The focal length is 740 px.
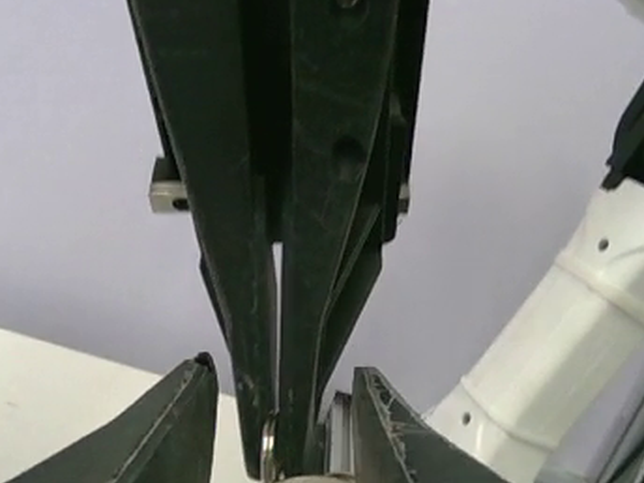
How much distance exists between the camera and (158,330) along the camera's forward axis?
0.746 metres

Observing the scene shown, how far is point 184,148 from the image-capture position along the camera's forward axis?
0.553 feet

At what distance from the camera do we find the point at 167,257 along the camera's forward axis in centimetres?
72.1

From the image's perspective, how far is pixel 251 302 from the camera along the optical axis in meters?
0.173

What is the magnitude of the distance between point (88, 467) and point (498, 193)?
0.638 metres

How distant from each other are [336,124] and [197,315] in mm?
597

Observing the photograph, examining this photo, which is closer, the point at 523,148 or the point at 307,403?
the point at 307,403

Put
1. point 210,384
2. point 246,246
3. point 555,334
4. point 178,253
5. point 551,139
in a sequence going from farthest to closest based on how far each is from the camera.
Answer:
point 178,253 > point 551,139 > point 555,334 > point 246,246 > point 210,384

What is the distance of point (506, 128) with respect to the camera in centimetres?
67.3

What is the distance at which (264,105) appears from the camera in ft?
0.575

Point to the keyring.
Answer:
(268, 440)

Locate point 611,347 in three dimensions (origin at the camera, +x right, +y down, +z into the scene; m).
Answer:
(0.153, 0.056, 0.388)

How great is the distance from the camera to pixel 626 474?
72.5cm

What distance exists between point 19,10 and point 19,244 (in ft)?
0.720

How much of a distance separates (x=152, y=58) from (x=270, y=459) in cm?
9.6

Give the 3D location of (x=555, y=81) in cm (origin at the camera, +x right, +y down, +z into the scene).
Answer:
(20.4, -13.9, 65.9)

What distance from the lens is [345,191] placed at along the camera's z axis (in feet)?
0.556

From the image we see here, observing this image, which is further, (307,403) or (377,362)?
(377,362)
